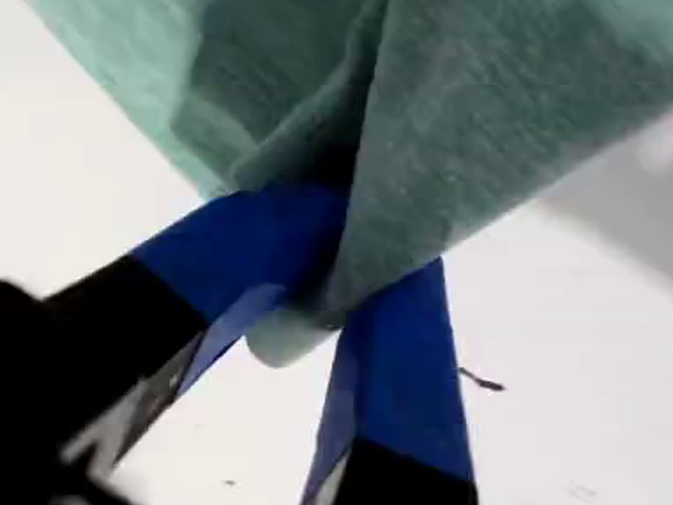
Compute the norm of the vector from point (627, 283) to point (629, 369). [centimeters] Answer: 2.0 centimeters
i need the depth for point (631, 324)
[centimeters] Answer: 15.4 centimeters
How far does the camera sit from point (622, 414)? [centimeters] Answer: 16.8 centimeters
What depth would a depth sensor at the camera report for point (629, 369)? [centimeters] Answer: 16.1 centimeters
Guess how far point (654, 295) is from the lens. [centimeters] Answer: 14.8 centimeters
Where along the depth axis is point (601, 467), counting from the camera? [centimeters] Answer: 18.0 centimeters
